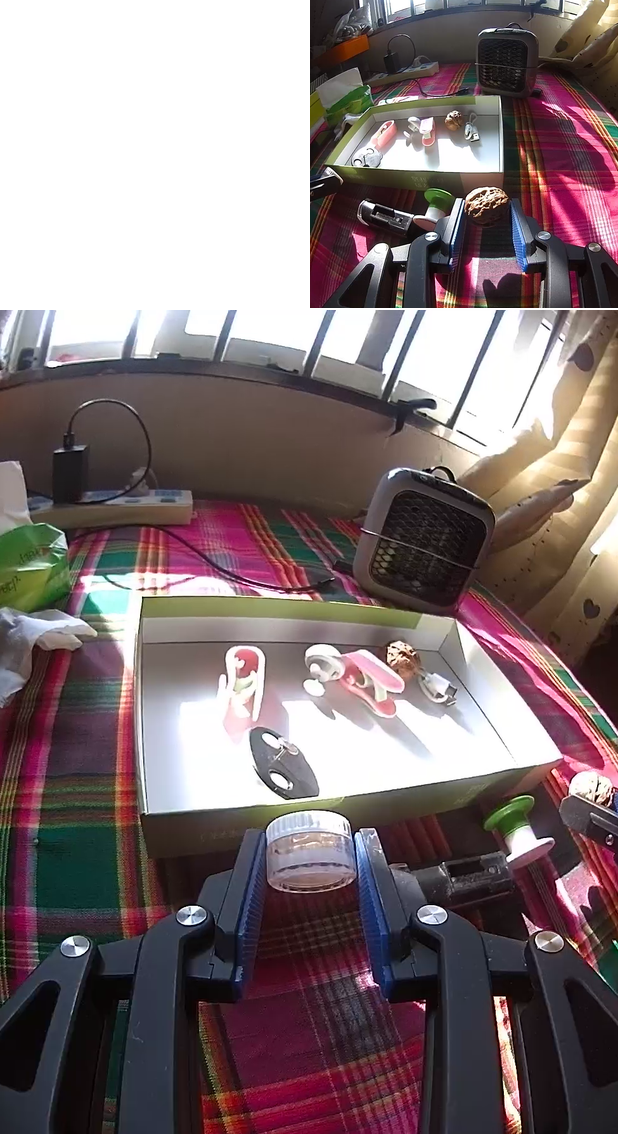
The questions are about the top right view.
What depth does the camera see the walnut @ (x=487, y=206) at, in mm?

102 mm or so.

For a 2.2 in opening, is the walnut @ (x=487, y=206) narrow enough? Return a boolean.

True

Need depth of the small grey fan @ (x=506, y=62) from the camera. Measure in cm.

Roughly 25.8 cm.

